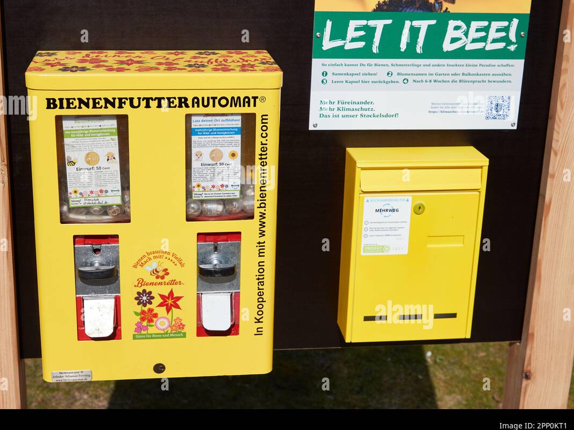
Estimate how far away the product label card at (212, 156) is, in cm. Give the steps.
Edge pixels: (215, 115), (215, 199)
Physical span ~ 27.3 cm
Span in the image = 199 - 115 = 84 px
Focal length ~ 730 px
Depth = focal length * physical span / span in the image = 730 * 27.3 / 84 = 237.2 cm
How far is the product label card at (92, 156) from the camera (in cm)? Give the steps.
Edge pixels: (89, 117), (95, 207)
Physical span ~ 28.7 cm
Span in the image = sqrt((95 - 89)**2 + (207 - 117)**2) = 90 px
Depth = focal length * physical span / span in the image = 730 * 28.7 / 90 = 232.8 cm
